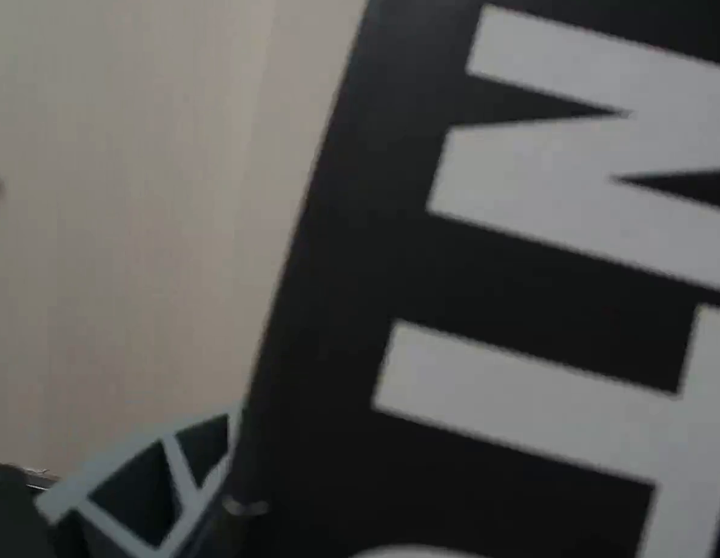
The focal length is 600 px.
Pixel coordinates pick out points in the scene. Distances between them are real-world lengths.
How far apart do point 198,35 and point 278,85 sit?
1.058ft

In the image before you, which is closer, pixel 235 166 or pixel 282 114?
pixel 282 114

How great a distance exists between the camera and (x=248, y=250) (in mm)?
1372

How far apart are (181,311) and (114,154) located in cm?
43.6

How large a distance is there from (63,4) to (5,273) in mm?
713

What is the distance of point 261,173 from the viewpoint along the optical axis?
4.364 feet

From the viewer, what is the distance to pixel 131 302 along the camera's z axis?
1.601m

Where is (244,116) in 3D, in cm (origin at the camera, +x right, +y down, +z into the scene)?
(-29.8, -40.3, 148.5)

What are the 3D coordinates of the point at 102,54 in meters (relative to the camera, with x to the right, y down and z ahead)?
(-0.650, -0.549, 1.449)

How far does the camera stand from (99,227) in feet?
5.099

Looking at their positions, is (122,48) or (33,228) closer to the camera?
(122,48)

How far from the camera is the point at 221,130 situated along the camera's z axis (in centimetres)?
149.3

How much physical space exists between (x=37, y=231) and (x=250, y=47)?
73.1 centimetres

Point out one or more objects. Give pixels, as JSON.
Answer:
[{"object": "black CENTURY book", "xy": [594, 130]}]

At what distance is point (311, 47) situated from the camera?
1.265 metres

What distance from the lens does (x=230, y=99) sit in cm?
147.5

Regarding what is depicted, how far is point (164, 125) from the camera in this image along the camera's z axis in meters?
1.491

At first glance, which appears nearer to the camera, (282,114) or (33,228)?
(282,114)
